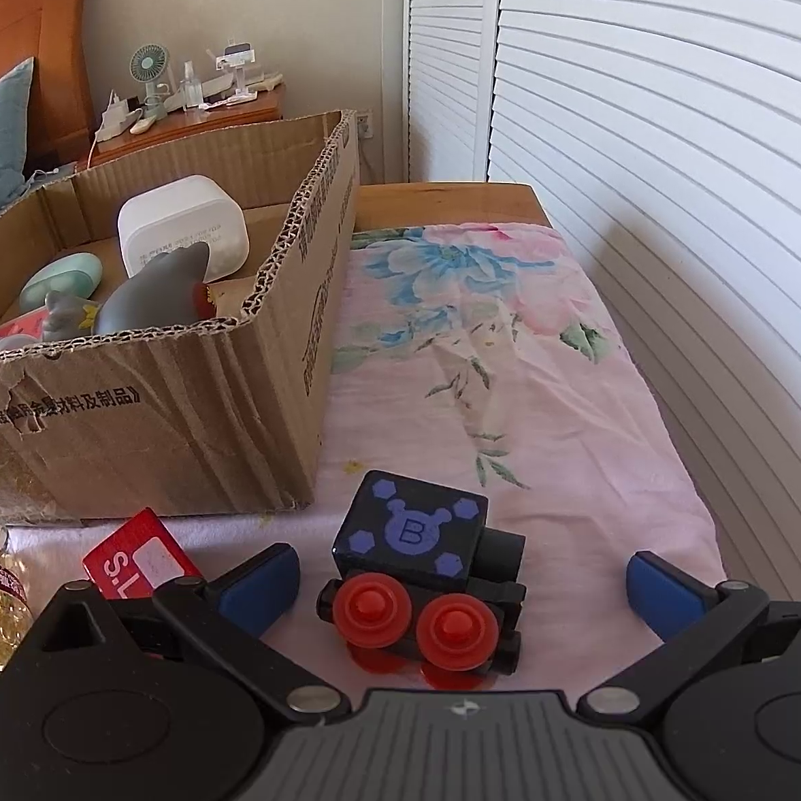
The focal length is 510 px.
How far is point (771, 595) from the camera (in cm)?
30.1
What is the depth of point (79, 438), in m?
0.116
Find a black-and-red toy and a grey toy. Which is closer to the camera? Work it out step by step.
Black-and-red toy: at (427, 587), depth ~ 12.3 cm
Grey toy: at (166, 292), depth ~ 15.4 cm
Compare the depths: 12.3 < 15.4
Closer: black-and-red toy
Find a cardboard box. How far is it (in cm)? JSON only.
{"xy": [203, 418], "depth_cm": 11.9}
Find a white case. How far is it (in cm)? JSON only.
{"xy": [192, 209], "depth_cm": 19.3}
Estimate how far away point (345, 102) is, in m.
1.182
